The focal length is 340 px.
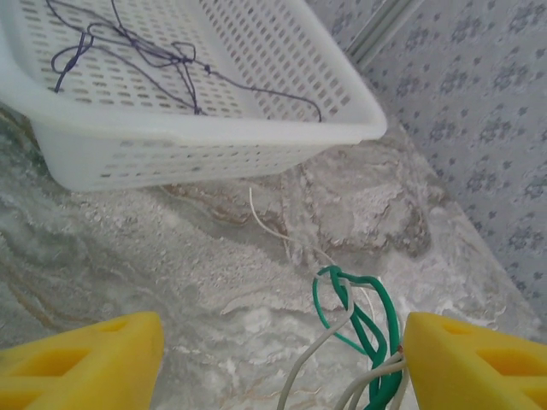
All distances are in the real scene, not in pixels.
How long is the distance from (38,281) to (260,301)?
0.135 m

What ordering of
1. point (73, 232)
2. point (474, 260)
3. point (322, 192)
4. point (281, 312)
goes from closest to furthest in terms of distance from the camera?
point (73, 232) < point (281, 312) < point (322, 192) < point (474, 260)

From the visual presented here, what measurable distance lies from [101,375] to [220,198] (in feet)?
0.700

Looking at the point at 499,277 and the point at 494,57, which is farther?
the point at 494,57

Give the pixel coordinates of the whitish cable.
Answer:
[344, 321]

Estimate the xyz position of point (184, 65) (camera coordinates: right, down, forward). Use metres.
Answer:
(-0.092, -0.138, 0.328)

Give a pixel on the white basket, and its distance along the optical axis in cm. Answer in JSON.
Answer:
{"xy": [214, 137], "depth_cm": 15.2}

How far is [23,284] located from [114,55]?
20.7 cm

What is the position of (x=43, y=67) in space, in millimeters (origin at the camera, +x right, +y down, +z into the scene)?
(-168, -99, 237)

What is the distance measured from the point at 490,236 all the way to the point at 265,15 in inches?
20.21

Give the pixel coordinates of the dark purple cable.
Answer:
(163,60)

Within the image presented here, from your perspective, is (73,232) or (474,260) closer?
(73,232)

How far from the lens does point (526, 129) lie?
1.734 feet

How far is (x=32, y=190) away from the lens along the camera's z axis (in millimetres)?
197

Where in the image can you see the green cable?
[391, 319]

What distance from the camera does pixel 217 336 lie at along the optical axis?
21.0 cm

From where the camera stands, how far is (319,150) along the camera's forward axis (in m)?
0.283

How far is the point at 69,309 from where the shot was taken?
0.175m

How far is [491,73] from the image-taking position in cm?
55.6

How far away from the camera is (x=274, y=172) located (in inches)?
12.33

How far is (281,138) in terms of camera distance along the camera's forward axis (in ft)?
0.596
